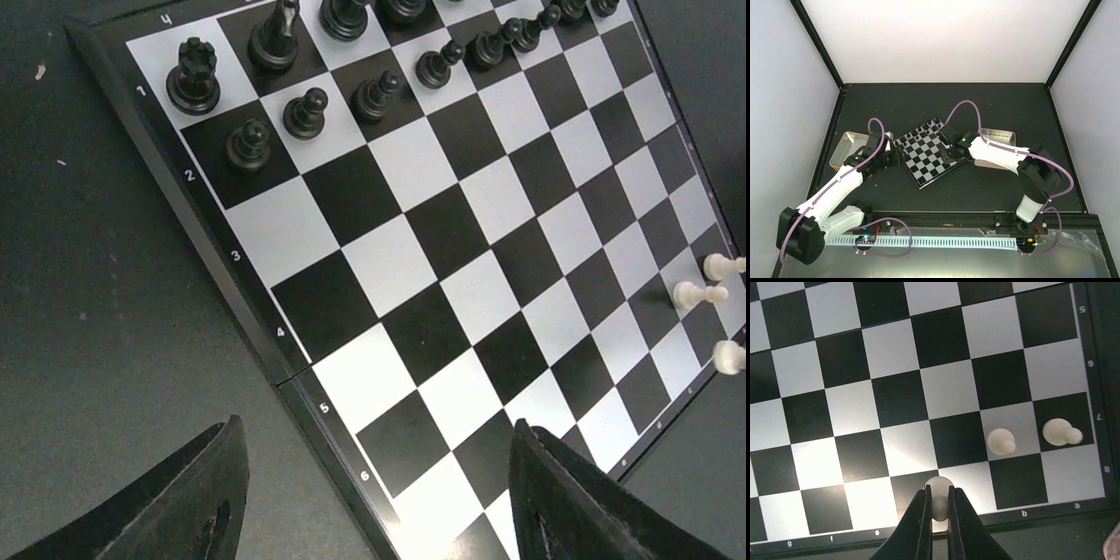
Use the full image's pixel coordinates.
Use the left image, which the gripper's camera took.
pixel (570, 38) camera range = 10 inches
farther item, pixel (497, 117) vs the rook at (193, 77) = Pixel (497, 117)
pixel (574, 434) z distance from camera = 9 inches
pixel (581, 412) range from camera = 9 inches
